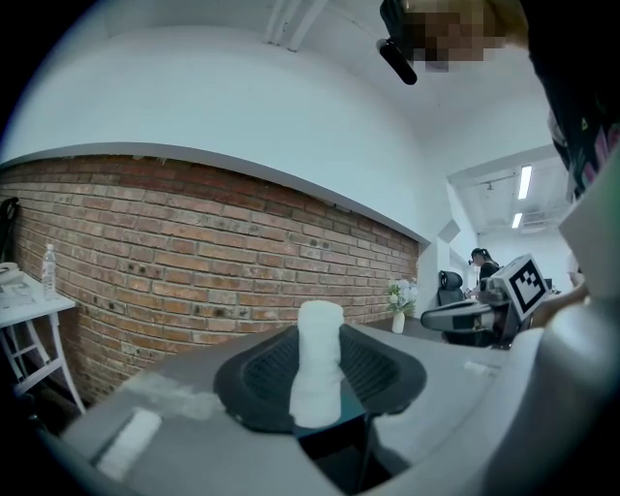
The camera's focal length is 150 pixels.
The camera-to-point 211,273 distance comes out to 20 inches.
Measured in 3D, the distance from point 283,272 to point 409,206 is 38 inches.
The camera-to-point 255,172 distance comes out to 21 inches.
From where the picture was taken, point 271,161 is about 20 inches away.
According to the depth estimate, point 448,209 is 40 inches from the camera.
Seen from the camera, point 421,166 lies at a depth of 39 inches.
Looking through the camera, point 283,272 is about 25 inches away.
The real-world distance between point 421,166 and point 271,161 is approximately 50 inches.
